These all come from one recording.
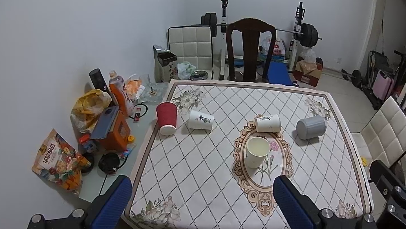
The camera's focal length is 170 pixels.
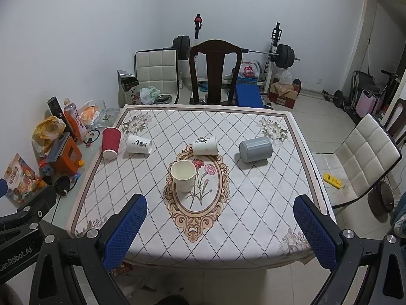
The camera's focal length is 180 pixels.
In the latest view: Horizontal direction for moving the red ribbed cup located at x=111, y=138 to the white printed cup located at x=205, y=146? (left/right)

right

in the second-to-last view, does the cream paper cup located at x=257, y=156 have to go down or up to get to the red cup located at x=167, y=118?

up

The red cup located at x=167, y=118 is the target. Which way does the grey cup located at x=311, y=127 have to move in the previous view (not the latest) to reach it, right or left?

left

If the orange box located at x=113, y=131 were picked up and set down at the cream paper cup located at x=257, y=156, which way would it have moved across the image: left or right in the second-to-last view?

right

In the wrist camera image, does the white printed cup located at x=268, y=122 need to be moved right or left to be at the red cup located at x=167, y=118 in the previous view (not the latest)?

left

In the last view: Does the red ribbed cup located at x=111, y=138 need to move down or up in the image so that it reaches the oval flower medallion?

down

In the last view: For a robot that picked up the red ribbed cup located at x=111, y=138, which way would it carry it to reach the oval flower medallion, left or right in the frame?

right

